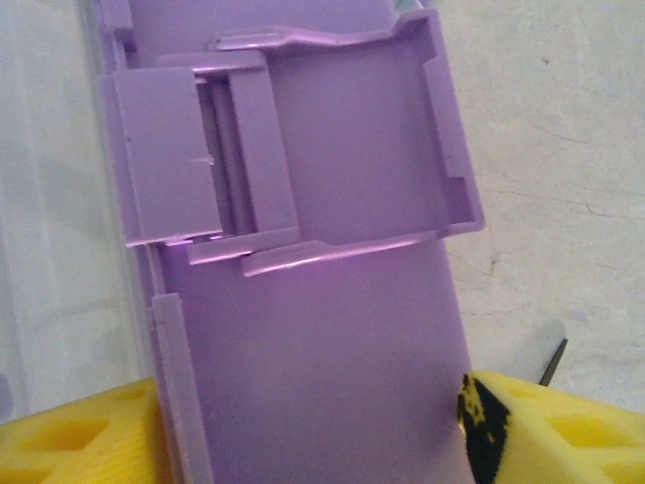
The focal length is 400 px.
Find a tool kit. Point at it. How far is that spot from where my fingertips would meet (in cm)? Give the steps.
Where the fingertips would meet: pixel (324, 392), depth ≈ 9.3 cm
Tool kit: pixel (324, 303), depth ≈ 8.7 cm
Ahead = object depth - fingertip depth = 8.7 - 9.3 = -0.6 cm
Right of the fingertips ≈ 0.0 cm
Down from the fingertips ≈ -2.2 cm
Straight-line distance = √(ahead² + right² + down²) = √((-0.6)² + 0.0² + (-2.2)²) = 2.3 cm
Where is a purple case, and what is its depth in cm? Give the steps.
Position in the image: (334, 352)
Opposite edges: (125, 242), (441, 242)
Size in pixels = 441 - 125 = 316 px
Actual size ≈ 6.9 cm
Distance from the camera = focal length × actual size / size in pixels = 400 × 6.9 / 316 = 8.7 cm
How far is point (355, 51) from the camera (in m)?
0.093
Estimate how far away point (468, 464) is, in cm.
9.1
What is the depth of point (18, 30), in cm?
25.1
